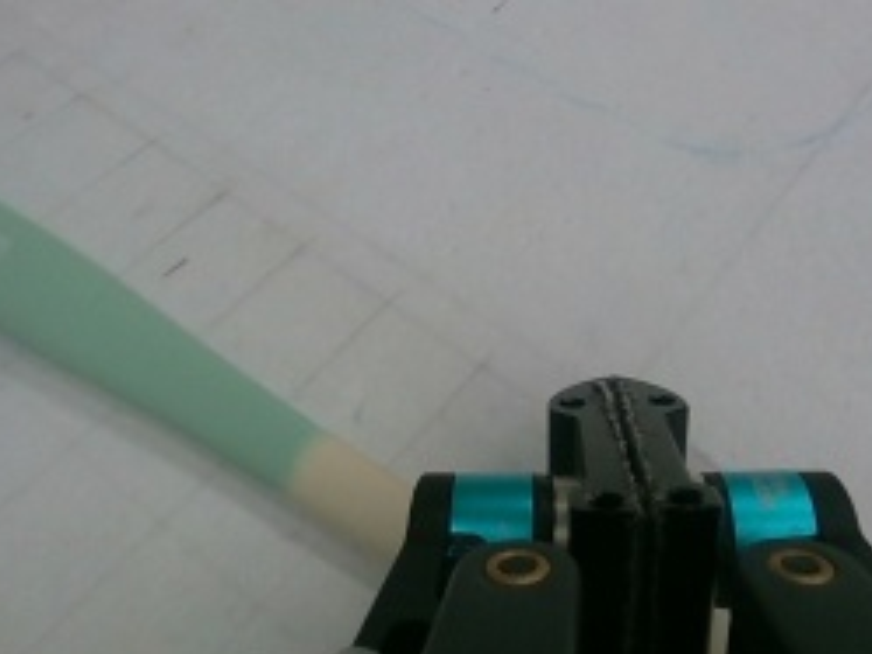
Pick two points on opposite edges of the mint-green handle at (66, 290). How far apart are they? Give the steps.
True span ≈ 1.7 cm
Endpoints: (31, 345), (86, 260)
Apparent span = sqrt((86 - 31)^2 + (345 - 260)^2) = 101 px
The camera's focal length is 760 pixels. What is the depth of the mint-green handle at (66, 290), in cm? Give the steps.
Distance from the camera = focal length * true span / apparent span = 760 * 1.7 / 101 = 12.8 cm
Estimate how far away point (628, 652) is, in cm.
7.7
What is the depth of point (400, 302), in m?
0.125
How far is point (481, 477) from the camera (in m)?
0.086
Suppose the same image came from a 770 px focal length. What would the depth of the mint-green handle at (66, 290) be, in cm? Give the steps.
Distance from the camera = focal length * true span / apparent span = 770 * 1.7 / 101 = 13.0 cm
